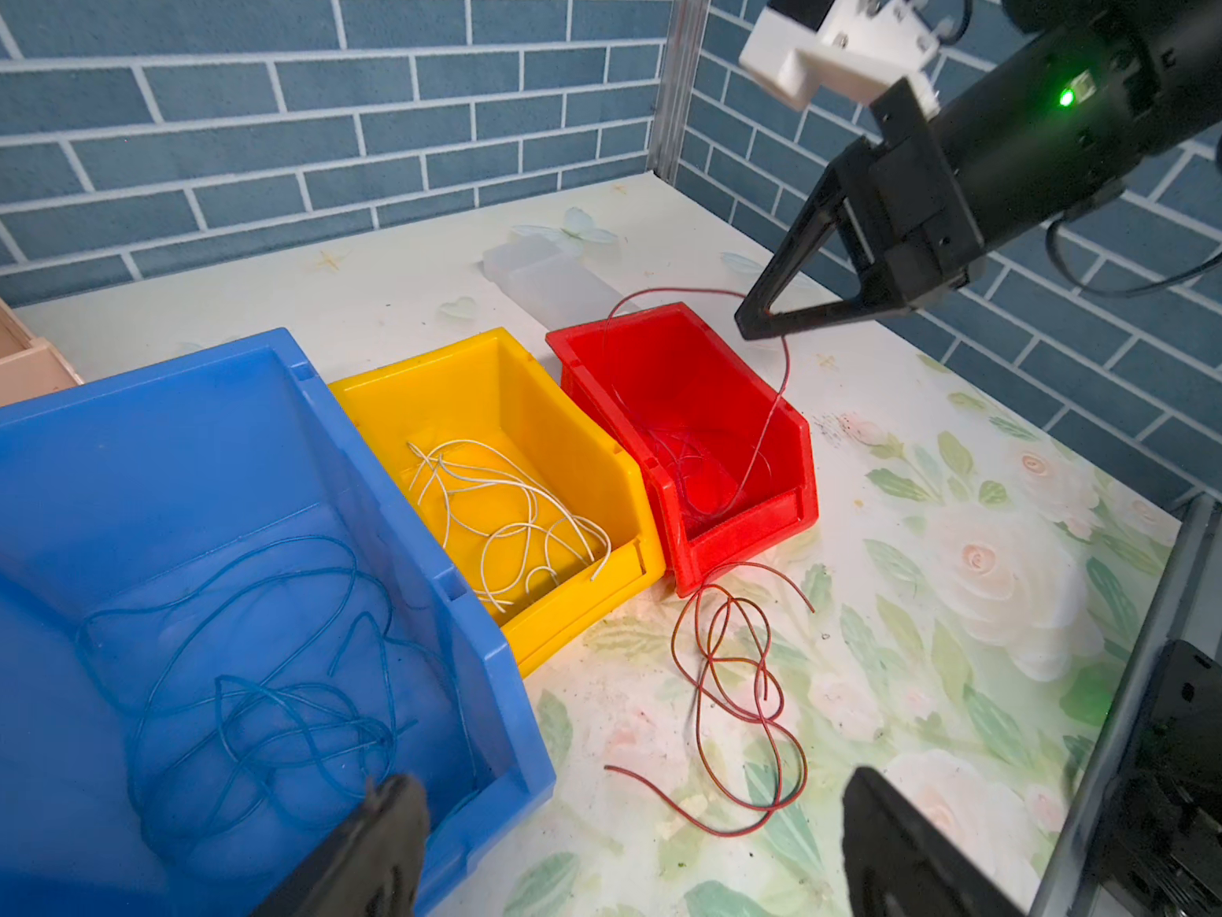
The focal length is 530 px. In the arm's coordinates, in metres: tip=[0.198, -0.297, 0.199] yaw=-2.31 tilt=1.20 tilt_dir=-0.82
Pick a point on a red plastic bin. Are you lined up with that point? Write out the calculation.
Red plastic bin: pixel (655, 377)
Spot straight below the gripper: (552, 896)
Error right in the picture ≈ 0.050 m
Error up in the picture ≈ 0.308 m
Picture right, in the arm's axes = (cos(yaw), sin(yaw)) = (cos(-2.31), sin(-2.31)) = (-0.674, -0.739)
Picture up, in the arm's axes = (-sin(yaw), cos(yaw)) = (0.739, -0.674)
Move = error right × picture right + error up × picture up = 0.050 × (-0.674, -0.739) + 0.308 × (0.739, -0.674) = (0.194, -0.245) m
New position = tip + move = (0.198, -0.297) + (0.194, -0.245) = (0.392, -0.542) m
Distance to move = √(0.194² + (-0.245)²) = 0.313 m
Lined up (within 0.02 m)? 0.313 ≥ 0.02, so no
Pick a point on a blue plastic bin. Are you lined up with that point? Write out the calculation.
Blue plastic bin: pixel (73, 505)
Spot straight below the gripper: (552, 896)
Error right in the picture ≈ -0.233 m
Error up in the picture ≈ 0.126 m
Picture right, in the arm's axes = (cos(yaw), sin(yaw)) = (cos(-2.31), sin(-2.31)) = (-0.674, -0.739)
Picture up, in the arm's axes = (-sin(yaw), cos(yaw)) = (0.739, -0.674)
Move = error right × picture right + error up × picture up = -0.233 × (-0.674, -0.739) + 0.126 × (0.739, -0.674) = (0.250, 0.087) m
New position = tip + move = (0.198, -0.297) + (0.250, 0.087) = (0.448, -0.210) m
Distance to move = √(0.250² + 0.087²) = 0.265 m
Lined up (within 0.02 m)? 0.265 ≥ 0.02, so no
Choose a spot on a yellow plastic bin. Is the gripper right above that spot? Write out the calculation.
Yellow plastic bin: pixel (477, 390)
Spot straight below the gripper: (552, 896)
Error right in the picture ≈ -0.077 m
Error up in the picture ≈ 0.249 m
Picture right, in the arm's axes = (cos(yaw), sin(yaw)) = (cos(-2.31), sin(-2.31)) = (-0.674, -0.739)
Picture up, in the arm's axes = (-sin(yaw), cos(yaw)) = (0.739, -0.674)
Move = error right × picture right + error up × picture up = -0.077 × (-0.674, -0.739) + 0.249 × (0.739, -0.674) = (0.236, -0.111) m
New position = tip + move = (0.198, -0.297) + (0.236, -0.111) = (0.434, -0.408) m
Distance to move = √(0.236² + (-0.111)²) = 0.261 m
Lined up (within 0.02 m)? 0.261 ≥ 0.02, so no
